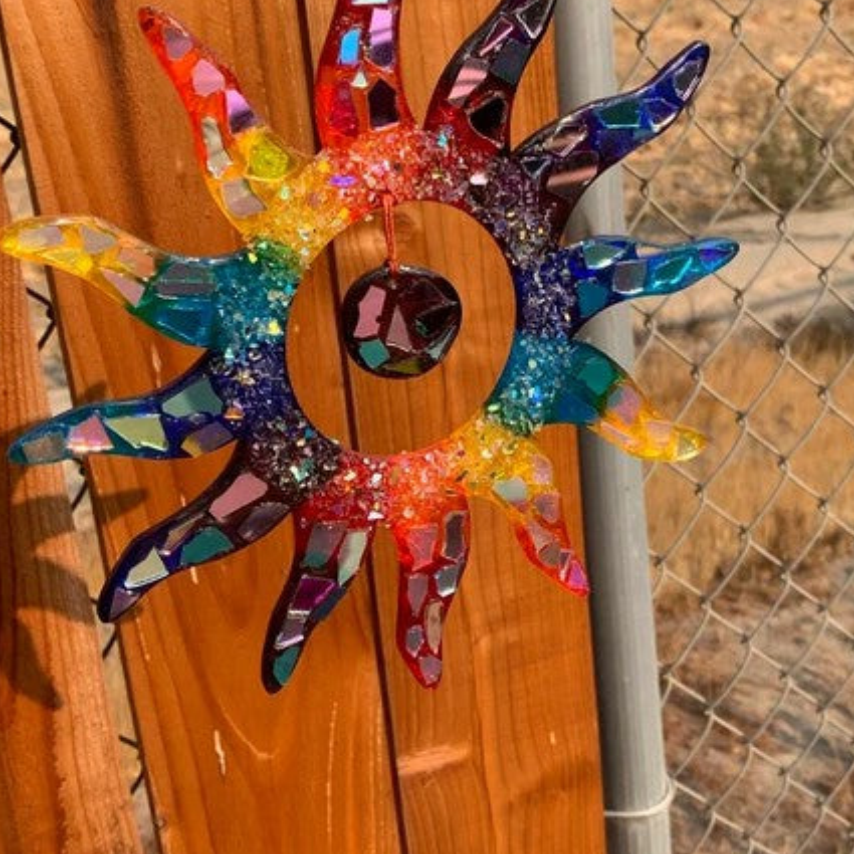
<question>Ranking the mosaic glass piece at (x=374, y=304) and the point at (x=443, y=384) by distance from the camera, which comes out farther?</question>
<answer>I think the point at (x=443, y=384).</answer>
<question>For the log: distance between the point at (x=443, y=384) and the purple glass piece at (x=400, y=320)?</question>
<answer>About 25 centimetres apart.</answer>
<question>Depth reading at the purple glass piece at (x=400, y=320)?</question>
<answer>83 centimetres.</answer>
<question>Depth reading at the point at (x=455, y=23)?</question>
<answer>The point at (x=455, y=23) sits about 102 centimetres away.</answer>
